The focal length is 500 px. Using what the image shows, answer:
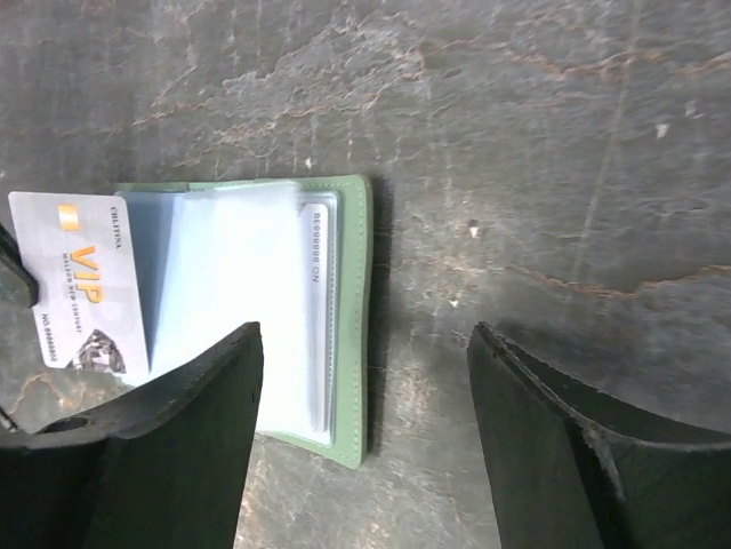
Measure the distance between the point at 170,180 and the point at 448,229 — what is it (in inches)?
5.73

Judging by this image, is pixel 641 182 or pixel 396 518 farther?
pixel 396 518

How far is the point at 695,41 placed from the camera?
12.3 cm

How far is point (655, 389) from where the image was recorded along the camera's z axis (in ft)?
0.428

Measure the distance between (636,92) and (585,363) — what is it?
0.075 metres

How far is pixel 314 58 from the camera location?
18.8 centimetres

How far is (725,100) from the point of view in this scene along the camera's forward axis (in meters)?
0.120

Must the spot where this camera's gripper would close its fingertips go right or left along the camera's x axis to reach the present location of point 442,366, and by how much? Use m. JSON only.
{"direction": "right", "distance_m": 0.026}

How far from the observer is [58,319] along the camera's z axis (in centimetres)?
22.9

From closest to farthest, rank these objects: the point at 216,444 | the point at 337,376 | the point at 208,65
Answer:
the point at 216,444 → the point at 337,376 → the point at 208,65

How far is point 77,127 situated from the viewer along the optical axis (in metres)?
0.282

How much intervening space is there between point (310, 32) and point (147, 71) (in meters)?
0.103

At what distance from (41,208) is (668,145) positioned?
23.3 cm

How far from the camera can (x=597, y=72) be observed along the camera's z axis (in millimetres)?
135

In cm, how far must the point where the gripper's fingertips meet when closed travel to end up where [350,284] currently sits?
3.0

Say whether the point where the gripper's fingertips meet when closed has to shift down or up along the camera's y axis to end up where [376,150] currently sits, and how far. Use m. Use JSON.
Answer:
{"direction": "up", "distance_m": 0.061}

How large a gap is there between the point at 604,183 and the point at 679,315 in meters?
0.040

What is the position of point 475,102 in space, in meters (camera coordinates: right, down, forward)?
(0.035, -0.054, 0.154)

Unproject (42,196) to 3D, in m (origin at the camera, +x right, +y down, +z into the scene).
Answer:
(-0.136, -0.033, 0.208)

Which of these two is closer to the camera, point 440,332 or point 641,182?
point 641,182

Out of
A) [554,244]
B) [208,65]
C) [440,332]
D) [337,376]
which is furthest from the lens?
[208,65]

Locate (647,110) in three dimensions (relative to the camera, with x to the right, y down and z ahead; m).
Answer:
(0.074, -0.043, 0.129)

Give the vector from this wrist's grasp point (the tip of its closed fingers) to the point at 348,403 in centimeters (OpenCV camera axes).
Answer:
(-0.6, 2.9, 2.8)

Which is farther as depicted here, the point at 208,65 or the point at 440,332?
the point at 208,65

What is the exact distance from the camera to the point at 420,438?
16.9cm

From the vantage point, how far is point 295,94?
19.3 centimetres

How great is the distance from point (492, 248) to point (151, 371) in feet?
0.563
